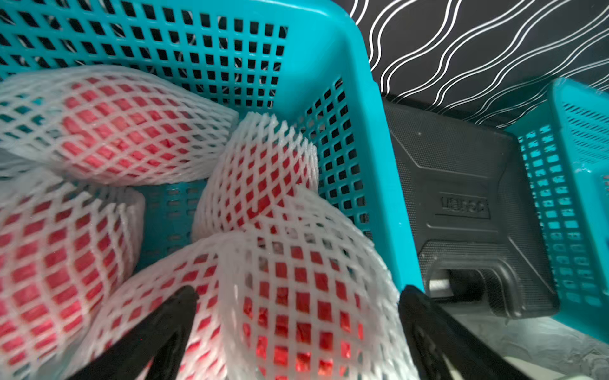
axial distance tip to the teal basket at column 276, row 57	0.12 m
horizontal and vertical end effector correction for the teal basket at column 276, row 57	left 0.02 m / up 0.09 m
